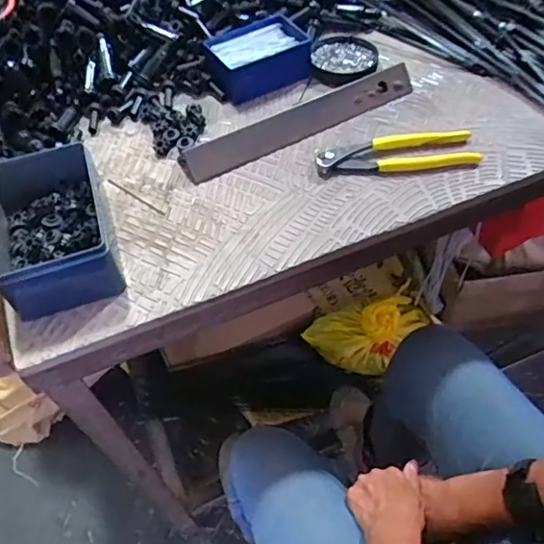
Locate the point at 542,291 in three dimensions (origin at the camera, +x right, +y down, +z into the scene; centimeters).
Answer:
(59.9, 4.4, 119.2)

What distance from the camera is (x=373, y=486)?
56.9 cm

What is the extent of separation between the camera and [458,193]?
0.539 metres

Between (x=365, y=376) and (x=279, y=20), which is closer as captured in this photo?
(x=279, y=20)

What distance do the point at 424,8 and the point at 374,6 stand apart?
0.249 feet

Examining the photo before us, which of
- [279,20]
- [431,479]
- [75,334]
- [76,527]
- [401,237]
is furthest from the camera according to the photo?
[76,527]

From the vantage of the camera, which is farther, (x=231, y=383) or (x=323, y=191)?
(x=231, y=383)

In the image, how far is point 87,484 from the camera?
1.160 metres

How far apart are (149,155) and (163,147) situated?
0.018m

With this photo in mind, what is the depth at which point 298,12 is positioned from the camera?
73.4cm

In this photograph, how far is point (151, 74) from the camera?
2.171 ft

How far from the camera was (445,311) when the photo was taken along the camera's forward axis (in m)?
1.249

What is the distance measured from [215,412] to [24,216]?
2.457ft

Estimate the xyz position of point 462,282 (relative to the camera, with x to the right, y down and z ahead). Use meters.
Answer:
(0.410, 0.022, 1.155)

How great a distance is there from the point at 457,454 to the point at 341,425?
1.466 feet

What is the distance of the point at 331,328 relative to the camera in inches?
49.51

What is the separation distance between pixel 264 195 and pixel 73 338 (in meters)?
0.231

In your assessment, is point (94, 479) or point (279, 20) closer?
point (279, 20)

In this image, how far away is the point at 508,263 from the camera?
4.022 feet

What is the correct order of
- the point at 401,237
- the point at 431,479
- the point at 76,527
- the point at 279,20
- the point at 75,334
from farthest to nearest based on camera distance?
the point at 76,527
the point at 279,20
the point at 431,479
the point at 401,237
the point at 75,334

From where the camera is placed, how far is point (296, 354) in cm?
125.3

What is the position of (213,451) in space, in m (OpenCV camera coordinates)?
(-0.129, 0.397, 1.193)

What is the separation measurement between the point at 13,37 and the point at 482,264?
1.044 meters
